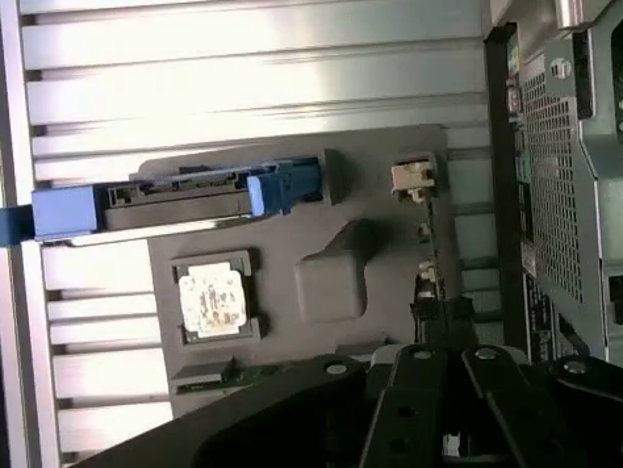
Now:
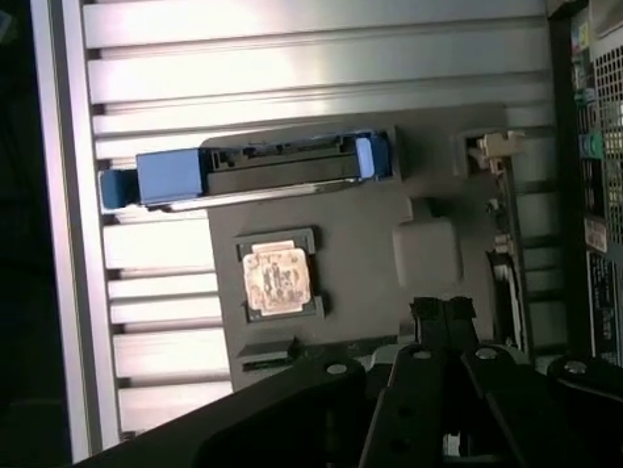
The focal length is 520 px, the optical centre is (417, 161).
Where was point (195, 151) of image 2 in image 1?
[90, 188]
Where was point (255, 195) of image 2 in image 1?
[155, 230]
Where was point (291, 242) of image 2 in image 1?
[226, 264]
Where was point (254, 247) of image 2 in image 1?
[190, 269]
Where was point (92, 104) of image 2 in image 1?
[32, 125]
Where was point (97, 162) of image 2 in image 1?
[37, 183]
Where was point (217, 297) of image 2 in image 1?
[156, 318]
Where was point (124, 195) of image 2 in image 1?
[19, 231]
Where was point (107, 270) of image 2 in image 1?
[47, 291]
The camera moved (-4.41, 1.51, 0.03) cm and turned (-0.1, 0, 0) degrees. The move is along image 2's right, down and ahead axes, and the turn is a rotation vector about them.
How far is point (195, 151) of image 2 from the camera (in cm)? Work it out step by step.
In image 1: (90, 188)
Lens distortion: small
With the camera's turn undone = (90, 188) rotated by (0.1, 0, 0) degrees = (90, 187)
Parallax in x = 90 - 195 = -105 px
Pixels from centre = 90 - 417 = -327 px
Depth = (focal length * move right - pixels from centre * move ahead) / parallax = (520 * (-4.41) - (-327) * 0.03) / (-105) = (-2293.2 - (-9.81)) / (-105) = -2283.39 / (-105) = 21.7 cm
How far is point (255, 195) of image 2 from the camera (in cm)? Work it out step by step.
In image 1: (155, 230)
Lens distortion: small
With the camera's turn undone = (155, 230) rotated by (0.1, 0, 0) degrees = (155, 229)
Parallax in x = 155 - 255 = -100 px
Pixels from centre = 155 - 417 = -262 px
Depth = (focal length * move right - pixels from centre * move ahead) / parallax = (520 * (-4.41) - (-262) * 0.03) / (-100) = (-2293.2 - (-7.86)) / (-100) = -2285.34 / (-100) = 22.9 cm
